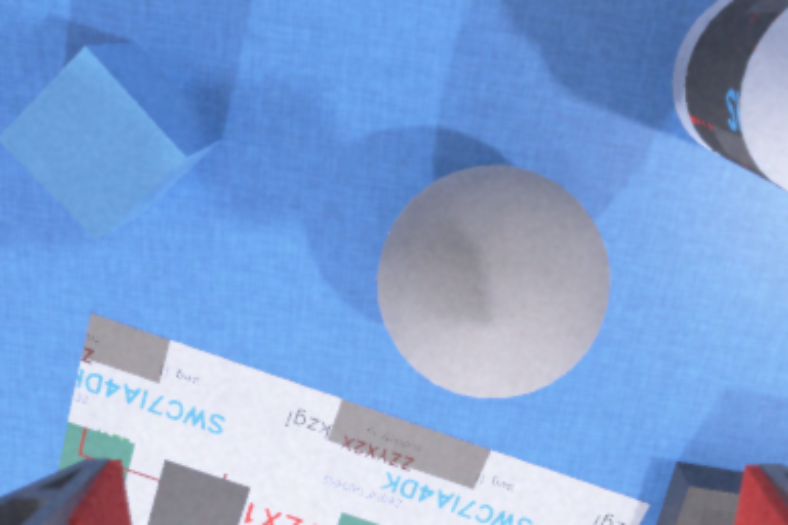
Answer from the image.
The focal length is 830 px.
Is the ball at (493, 281) still farther away than 7 in along the line the tool tip is pointing? (yes/no) no
Does the ball at (493, 281) lie on the left-hand or right-hand side of the gripper? For the ball at (493, 281), it's right.
how far should the hand go to the side and up or down to be in front of the block at (109, 136) Jog 3.4 in left and 1.8 in up.
From the wrist camera view, is the point at (772, 366) on the gripper's left side? (yes/no) no
Please report the up or down distance, in the wrist camera image, between the gripper's pointing line and the ball at (493, 281). Just 0.6 in up.
